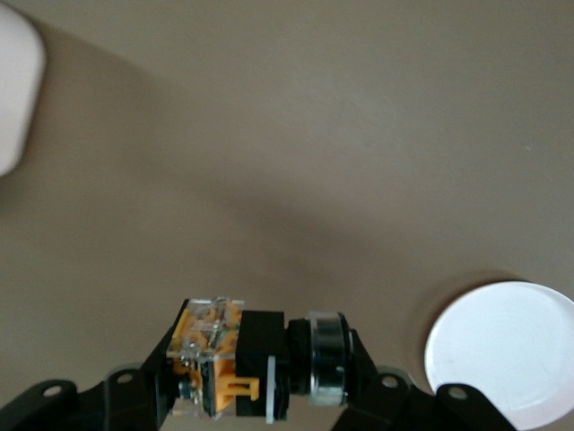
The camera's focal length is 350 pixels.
How much more remote from the camera is the pink plate near (501, 353) than the orange switch near (225, 381)? In mm, please. Just the number.
=> 291
How much more remote from the camera is the surface at (465, 269) than the surface at (470, 416)? In mm, please. Just the number.
=> 305
How much more remote from the camera is the surface at (36, 202) than the surface at (508, 141)? In mm, please. Just the number.
=> 65
Estimate the camera's range to the surface at (372, 109). In mm, please. Just the number.
=> 380
Tell me whether the surface at (75, 215) is closer to the camera than the surface at (504, 68).
=> No
The surface at (372, 109) and the orange switch near (225, 381): distance? In mm, please. Just the number.
=> 335
